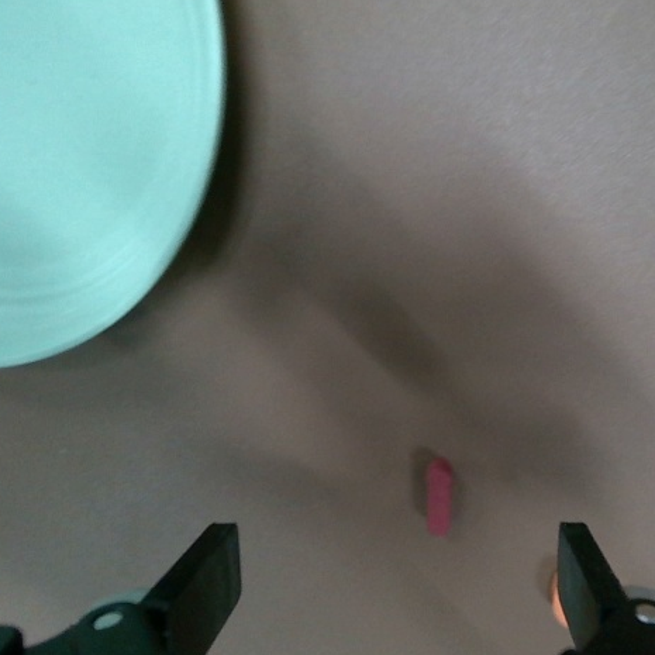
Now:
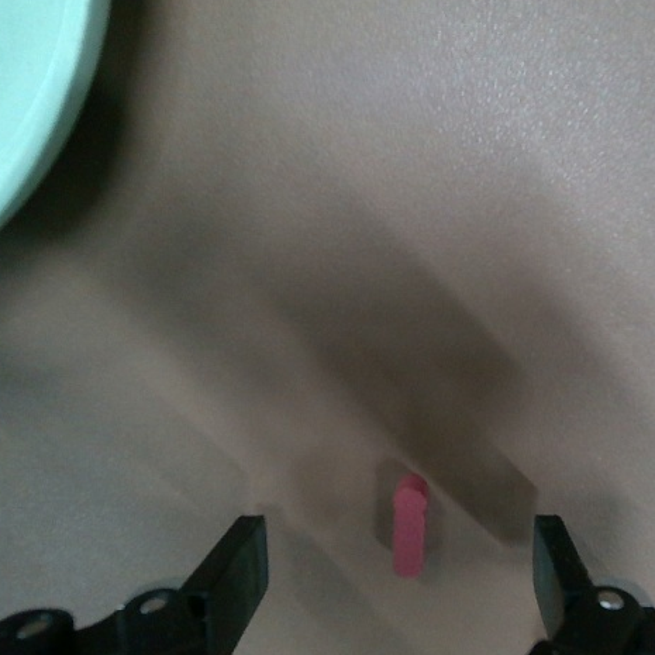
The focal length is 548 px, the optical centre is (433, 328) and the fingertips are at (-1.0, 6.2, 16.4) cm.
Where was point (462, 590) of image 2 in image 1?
[483, 544]
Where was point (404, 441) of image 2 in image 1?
[433, 431]
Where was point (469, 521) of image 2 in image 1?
[487, 490]
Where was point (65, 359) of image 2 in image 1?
[202, 364]
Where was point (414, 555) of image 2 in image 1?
[443, 520]
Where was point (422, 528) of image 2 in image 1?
[448, 499]
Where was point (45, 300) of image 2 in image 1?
[190, 320]
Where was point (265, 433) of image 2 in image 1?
[330, 424]
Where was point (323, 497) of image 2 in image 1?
[372, 473]
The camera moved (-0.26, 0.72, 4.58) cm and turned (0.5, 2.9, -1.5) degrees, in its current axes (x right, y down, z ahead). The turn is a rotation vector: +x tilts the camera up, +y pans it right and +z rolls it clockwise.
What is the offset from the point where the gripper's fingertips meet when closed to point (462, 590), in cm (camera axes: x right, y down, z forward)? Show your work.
In image 1: (483, 544)
Lens distortion: small
Without the rotation = (483, 544) rotated by (-0.5, -2.9, 1.5) degrees = (450, 550)
Shift in y = 550 − 590 = -40 px
Pixels from centre = 550 − 328 = 222 px
Depth = (focal length × move down − pixels from centre × move ahead) / shift = (548 × 0.72 − 222 × 4.58) / (-40) = (394.56 − 1016.76) / (-40) = -622.2 / (-40) = 15.6 cm
Right of the camera = (x − centre x) × depth / focal length = (462 − 433) × 15.6 / 548 = 0.8 cm
Down from the camera = (y − centre y) × depth / focal length = (590 − 328) × 15.6 / 548 = 7.5 cm
Offset = (right, down, depth) − fingertips = (0.8, 7.5, 15.6) − (-1.0, 6.2, 16.4) = (1.8, 1.3, -0.8) cm
Between the fingers? maybe
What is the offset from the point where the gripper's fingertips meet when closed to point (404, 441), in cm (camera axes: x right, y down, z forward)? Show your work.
In image 1: (433, 431)
Lens distortion: small
Without the rotation = (433, 431) rotated by (-0.5, -2.9, 1.5) degrees = (402, 436)
Shift in y = 436 − 441 = -5 px, too small to triangulate
Depth ≈ 15.0 cm
Right of the camera = (x − centre x) × depth / focal length = (404 − 433) × 15.0 / 548 = -0.8 cm
Down from the camera = (y − centre y) × depth / focal length = (441 − 328) × 15.0 / 548 = 3.1 cm
Offset = (right, down, depth) − fingertips = (-0.8, 3.1, 15.0) − (-1.0, 6.2, 16.4) = (0.2, -3.1, -1.4) cm
Between the fingers? no
